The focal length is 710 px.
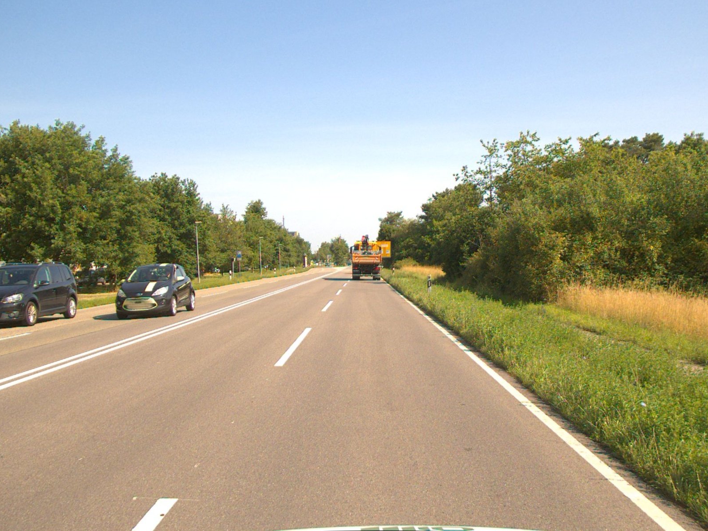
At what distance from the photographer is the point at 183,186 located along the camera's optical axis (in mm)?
72629

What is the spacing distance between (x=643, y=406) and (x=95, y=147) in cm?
4637

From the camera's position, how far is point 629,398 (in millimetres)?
6382

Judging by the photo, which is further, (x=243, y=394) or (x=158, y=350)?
(x=158, y=350)

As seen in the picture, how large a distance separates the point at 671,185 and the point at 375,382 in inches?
862

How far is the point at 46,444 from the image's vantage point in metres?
6.19

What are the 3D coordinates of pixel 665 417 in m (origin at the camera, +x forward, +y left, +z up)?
(5.72, -2.53, -1.18)

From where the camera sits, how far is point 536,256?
85.1ft

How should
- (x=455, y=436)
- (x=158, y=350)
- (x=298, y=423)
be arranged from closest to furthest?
(x=455, y=436) → (x=298, y=423) → (x=158, y=350)

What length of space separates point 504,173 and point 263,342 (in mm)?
39745

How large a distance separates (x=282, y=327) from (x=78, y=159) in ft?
110

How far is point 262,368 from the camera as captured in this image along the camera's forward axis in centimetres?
1034

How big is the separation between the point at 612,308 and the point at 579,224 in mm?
8535

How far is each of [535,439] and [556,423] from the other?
645 mm

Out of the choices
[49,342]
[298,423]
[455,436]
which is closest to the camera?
[455,436]

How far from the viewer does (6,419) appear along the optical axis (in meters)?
7.04

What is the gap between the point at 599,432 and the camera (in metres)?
6.40

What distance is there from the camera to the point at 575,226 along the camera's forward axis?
26.8m

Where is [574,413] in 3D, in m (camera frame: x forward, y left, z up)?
(7.03, -2.19, -1.39)

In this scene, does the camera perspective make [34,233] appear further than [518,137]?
No

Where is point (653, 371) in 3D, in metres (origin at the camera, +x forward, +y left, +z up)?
(8.30, -3.52, -1.19)

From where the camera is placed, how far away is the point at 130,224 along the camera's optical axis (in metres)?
47.6
